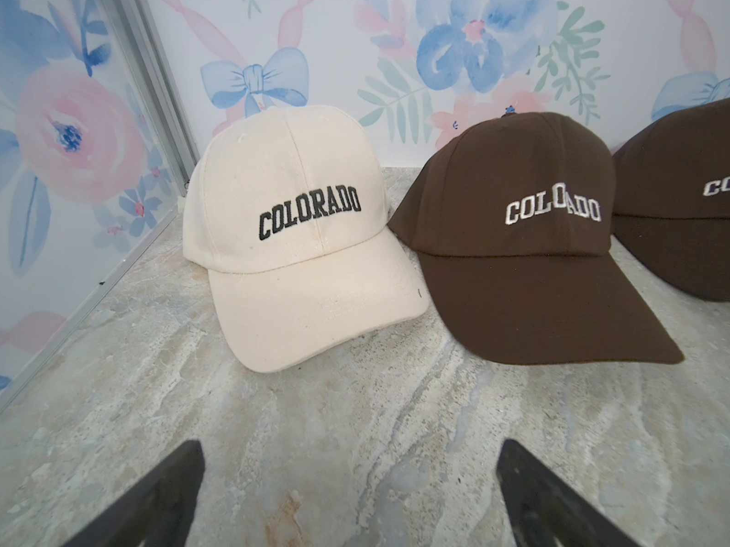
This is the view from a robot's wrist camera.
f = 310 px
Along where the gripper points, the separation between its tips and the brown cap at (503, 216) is 16.4 centimetres.
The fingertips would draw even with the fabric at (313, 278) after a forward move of 13.7 centimetres.
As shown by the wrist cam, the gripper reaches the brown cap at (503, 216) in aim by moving up.
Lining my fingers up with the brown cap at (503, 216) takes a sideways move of 11.4 centimetres to the right.
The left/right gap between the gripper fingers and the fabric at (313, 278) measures 2.8 centimetres to the left.
